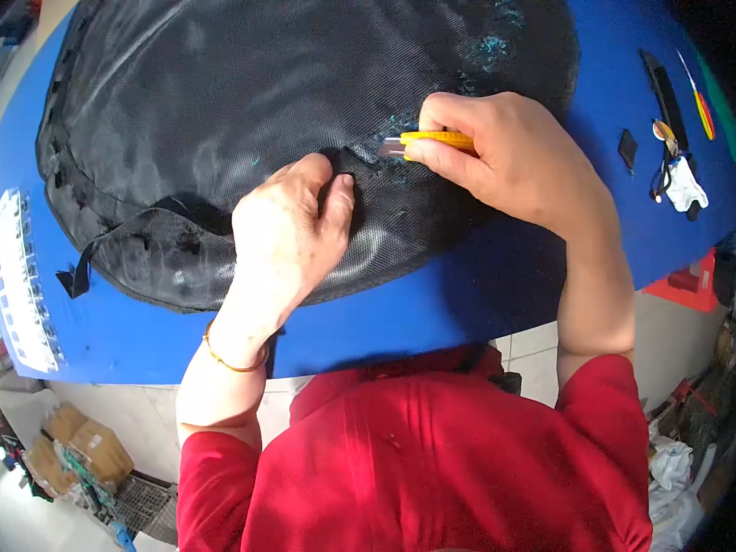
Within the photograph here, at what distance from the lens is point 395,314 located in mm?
272

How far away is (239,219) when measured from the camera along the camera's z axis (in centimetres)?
19.8

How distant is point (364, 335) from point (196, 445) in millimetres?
219

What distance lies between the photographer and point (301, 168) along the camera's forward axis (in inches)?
7.31

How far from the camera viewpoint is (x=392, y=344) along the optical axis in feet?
0.930

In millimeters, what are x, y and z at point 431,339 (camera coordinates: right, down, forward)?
(67, 65, 283)

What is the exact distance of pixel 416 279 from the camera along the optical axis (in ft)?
0.858

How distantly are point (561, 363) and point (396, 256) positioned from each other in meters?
0.244

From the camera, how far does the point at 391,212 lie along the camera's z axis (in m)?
0.242

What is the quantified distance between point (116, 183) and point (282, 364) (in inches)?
12.55

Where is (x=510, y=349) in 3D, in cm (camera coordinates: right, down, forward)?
(60.7, 29.6, 104.6)

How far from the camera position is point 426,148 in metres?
0.181

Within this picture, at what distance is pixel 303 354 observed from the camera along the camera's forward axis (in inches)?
11.31

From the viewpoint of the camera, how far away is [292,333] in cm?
28.0

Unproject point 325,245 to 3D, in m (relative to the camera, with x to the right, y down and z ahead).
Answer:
(-0.029, -0.021, 0.190)
